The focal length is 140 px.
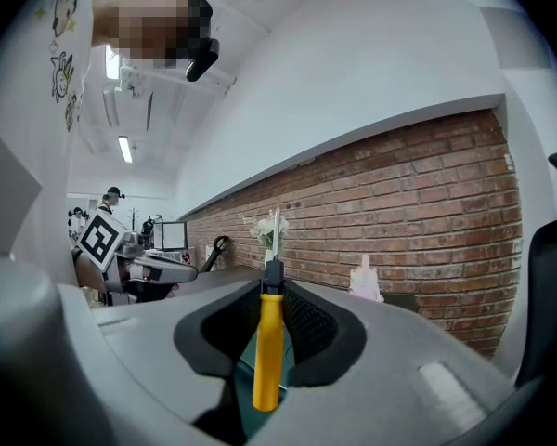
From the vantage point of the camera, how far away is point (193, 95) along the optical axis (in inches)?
56.33

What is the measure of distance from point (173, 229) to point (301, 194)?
2.155m

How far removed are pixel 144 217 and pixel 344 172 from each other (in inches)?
204.21

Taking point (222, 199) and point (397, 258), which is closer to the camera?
point (397, 258)

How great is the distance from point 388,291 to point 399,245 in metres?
0.199

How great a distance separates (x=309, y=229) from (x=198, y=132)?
2.714 meters

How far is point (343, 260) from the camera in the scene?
63.1 cm

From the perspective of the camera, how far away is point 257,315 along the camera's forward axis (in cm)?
10.2

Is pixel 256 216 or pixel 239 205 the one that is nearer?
pixel 256 216

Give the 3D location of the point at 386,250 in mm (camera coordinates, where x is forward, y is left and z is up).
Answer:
(500, -444, -118)

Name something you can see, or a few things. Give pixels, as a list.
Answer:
- yellow screwdriver [267,352]

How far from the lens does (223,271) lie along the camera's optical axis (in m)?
1.020

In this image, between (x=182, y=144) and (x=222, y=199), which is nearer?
(x=222, y=199)

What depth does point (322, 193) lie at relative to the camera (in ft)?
2.279

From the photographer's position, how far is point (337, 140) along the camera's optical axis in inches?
20.35

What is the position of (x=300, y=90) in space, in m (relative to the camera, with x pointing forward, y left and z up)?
(0.574, -0.129, 0.712)

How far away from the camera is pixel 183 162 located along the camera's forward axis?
298.9cm

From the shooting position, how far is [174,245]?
190.0 cm
